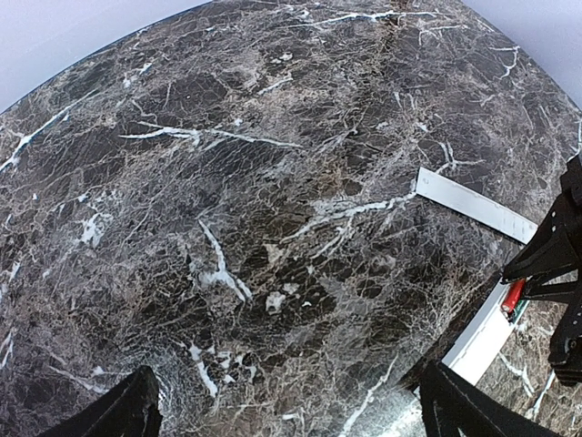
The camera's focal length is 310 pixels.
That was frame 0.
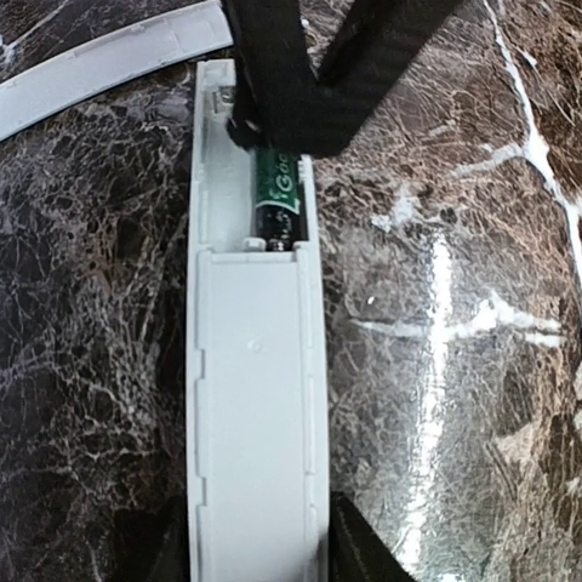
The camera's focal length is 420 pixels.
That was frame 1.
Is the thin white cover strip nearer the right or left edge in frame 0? Right
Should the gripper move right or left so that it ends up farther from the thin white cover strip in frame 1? Right
